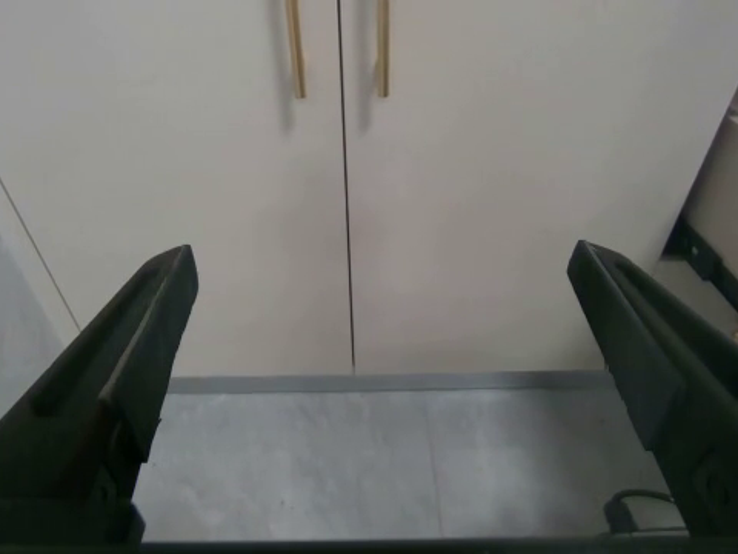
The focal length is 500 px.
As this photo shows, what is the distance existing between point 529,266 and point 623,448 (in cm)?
37.8

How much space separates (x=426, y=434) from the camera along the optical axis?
31.98 inches

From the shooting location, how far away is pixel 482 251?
0.628 metres

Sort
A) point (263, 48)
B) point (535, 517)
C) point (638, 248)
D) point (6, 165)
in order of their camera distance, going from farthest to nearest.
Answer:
point (535, 517), point (638, 248), point (6, 165), point (263, 48)

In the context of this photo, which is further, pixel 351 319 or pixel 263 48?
pixel 351 319

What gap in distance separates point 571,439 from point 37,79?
33.89 inches

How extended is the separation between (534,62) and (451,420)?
0.565 m

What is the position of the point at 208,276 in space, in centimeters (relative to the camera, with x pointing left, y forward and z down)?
(20.8, 63.7, 0.0)

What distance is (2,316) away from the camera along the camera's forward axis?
582 millimetres

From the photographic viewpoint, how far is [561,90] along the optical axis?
1.647ft

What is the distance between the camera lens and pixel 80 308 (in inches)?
25.99

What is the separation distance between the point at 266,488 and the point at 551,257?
52.6 centimetres

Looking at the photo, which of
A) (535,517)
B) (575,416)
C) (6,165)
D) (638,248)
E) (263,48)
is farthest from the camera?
(575,416)

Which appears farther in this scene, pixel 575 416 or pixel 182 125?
pixel 575 416

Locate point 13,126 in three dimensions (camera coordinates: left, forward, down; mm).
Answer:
(373, 504, -157)

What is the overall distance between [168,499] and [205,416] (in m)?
0.145

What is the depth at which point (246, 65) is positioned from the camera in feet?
1.563

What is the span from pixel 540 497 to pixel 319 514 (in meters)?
0.327

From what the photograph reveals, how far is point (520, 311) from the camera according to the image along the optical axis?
696mm

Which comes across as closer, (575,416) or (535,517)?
(535,517)

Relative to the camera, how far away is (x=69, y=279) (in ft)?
2.070

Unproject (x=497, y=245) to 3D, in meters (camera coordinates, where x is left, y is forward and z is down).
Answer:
(-0.157, 0.622, -0.038)

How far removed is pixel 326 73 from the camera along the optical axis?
48.4cm
